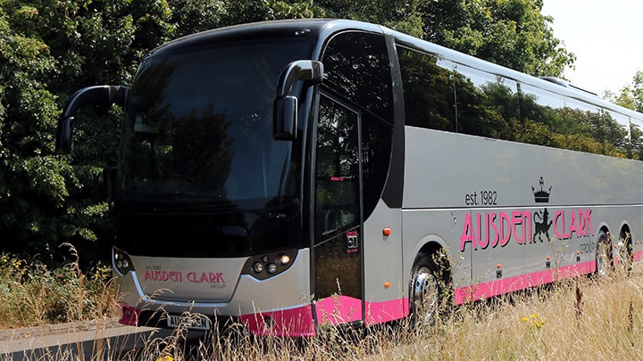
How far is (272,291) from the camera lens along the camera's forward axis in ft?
22.5

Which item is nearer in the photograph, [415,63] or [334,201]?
[334,201]

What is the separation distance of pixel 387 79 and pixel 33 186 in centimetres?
748

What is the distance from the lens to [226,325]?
6878mm

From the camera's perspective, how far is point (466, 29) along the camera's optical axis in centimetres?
2315

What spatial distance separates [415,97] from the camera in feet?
29.1

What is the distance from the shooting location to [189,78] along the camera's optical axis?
7683mm

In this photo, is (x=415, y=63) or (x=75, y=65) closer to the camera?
(x=415, y=63)

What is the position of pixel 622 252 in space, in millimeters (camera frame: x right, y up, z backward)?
(5753, -1380, -13704)

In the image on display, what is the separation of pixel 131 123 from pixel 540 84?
24.2 ft

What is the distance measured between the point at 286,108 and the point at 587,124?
30.7ft

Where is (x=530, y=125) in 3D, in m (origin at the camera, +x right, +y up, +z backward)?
(3.38, 0.90, -11.72)

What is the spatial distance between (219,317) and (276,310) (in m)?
0.60

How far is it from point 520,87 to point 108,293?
7.15 metres

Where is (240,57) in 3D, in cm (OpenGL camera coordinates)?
(-82, 126, -750)

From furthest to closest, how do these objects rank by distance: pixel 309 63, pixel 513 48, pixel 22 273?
pixel 513 48 > pixel 22 273 > pixel 309 63

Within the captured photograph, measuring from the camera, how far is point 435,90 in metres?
9.34

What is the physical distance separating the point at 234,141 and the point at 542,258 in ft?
21.9

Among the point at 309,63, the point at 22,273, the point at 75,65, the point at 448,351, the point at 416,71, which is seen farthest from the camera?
the point at 75,65

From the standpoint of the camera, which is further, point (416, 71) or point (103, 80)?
point (103, 80)

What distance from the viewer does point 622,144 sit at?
15.7m

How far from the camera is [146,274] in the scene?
24.6 feet

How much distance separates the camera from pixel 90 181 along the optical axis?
45.4ft
